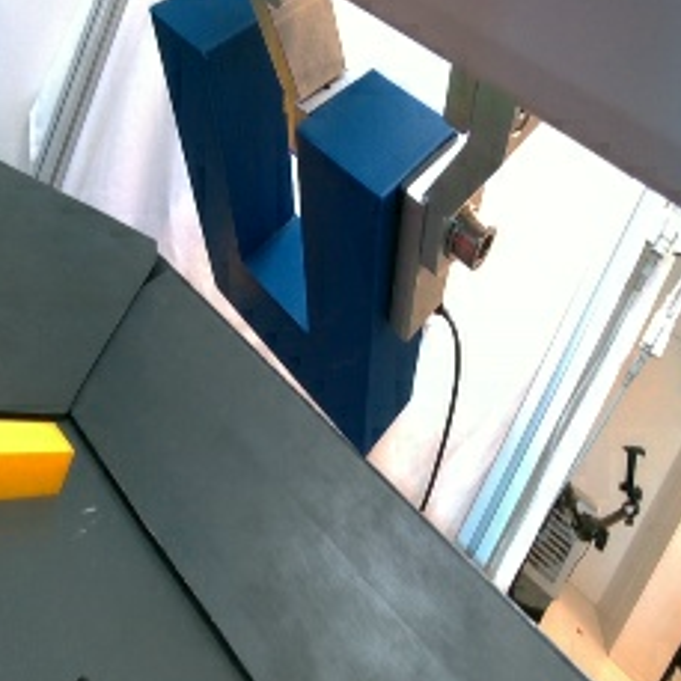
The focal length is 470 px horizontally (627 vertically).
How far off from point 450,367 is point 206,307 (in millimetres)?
327

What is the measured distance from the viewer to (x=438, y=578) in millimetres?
447

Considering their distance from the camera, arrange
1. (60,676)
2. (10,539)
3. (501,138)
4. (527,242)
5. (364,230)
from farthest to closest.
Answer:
(527,242) > (10,539) > (60,676) > (364,230) > (501,138)

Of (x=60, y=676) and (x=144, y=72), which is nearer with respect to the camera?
(x=60, y=676)

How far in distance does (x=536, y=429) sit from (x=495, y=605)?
6.41 inches

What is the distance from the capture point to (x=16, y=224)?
50.1 centimetres

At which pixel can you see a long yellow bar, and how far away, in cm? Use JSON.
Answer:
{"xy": [19, 456], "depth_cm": 38.8}

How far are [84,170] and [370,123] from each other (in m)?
0.842

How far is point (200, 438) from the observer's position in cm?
52.1

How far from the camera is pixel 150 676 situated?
0.344m

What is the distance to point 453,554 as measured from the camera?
0.462 meters

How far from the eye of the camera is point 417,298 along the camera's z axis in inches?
4.99

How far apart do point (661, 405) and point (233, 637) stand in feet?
14.605

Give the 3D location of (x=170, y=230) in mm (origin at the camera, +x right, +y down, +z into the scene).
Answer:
(-274, -133, 755)

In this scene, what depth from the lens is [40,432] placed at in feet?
1.376

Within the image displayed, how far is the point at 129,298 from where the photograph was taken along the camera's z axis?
2.067 ft

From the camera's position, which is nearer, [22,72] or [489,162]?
[489,162]

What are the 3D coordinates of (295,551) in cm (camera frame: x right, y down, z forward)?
(-4.4, 15.7, 45.5)
